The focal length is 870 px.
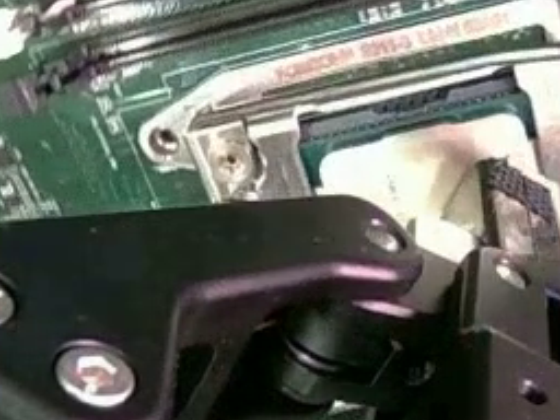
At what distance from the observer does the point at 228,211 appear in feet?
0.349

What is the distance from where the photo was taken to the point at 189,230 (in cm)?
9.9

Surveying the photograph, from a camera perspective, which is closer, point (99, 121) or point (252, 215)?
point (252, 215)

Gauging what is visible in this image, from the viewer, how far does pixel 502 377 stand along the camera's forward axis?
90mm

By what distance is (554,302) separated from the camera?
12.4 centimetres

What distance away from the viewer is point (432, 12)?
15.1 cm

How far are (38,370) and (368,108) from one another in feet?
0.317

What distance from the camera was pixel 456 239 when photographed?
5.49 inches

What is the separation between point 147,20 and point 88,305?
0.276 feet

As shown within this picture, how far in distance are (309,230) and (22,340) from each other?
0.141ft

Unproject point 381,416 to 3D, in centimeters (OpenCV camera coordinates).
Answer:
(1.3, 2.7, 11.3)

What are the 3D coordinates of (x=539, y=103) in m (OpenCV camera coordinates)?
(0.045, -0.019, 0.147)

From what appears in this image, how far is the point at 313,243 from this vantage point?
0.107 meters

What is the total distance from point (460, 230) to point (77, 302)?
0.076 meters

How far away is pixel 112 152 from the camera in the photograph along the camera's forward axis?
17.1 centimetres

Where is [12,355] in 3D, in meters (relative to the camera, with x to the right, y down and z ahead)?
(-0.021, 0.012, 0.074)

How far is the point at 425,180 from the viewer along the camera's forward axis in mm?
156

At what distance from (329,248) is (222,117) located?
0.058m
